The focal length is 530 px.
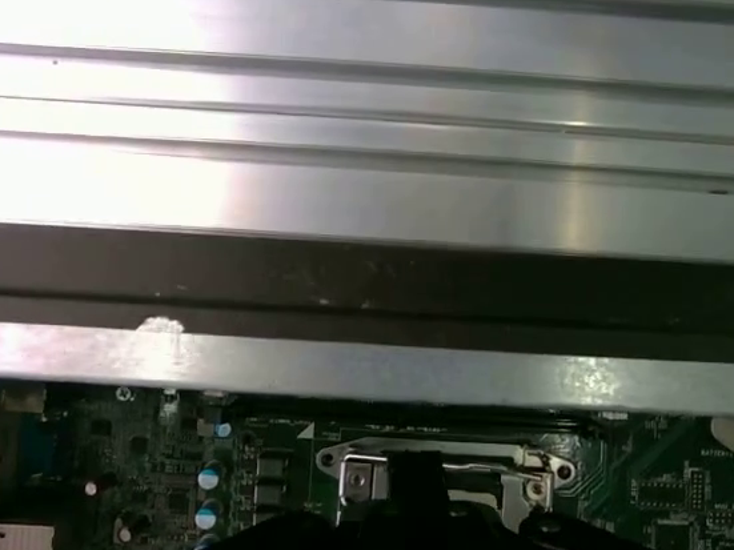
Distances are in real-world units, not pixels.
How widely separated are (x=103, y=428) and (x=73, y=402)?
0.051ft

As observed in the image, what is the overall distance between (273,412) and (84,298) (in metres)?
0.155

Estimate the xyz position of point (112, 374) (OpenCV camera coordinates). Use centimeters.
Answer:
(-3.0, 1.2, 6.4)

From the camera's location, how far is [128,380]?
0.064 m

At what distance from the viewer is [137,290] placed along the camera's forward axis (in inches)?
2.51

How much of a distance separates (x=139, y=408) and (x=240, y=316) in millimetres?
173

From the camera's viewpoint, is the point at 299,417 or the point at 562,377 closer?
the point at 562,377

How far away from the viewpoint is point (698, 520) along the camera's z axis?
0.208 metres

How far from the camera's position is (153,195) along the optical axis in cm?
6.5

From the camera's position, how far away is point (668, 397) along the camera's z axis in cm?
6.2

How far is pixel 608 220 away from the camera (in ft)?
0.207

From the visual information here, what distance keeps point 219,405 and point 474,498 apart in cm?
10.2

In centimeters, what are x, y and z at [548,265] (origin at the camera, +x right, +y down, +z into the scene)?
(2.2, -0.1, 6.3)

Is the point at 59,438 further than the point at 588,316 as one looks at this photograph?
Yes

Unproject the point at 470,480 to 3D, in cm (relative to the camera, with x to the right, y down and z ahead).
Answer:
(4.0, 7.9, 20.4)

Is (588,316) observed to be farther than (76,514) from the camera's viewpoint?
No

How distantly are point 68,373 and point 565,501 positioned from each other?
0.659 feet

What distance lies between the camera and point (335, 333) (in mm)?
63

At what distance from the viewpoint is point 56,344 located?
2.51 inches

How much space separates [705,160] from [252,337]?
6.0 cm

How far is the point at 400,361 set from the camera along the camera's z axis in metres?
0.063
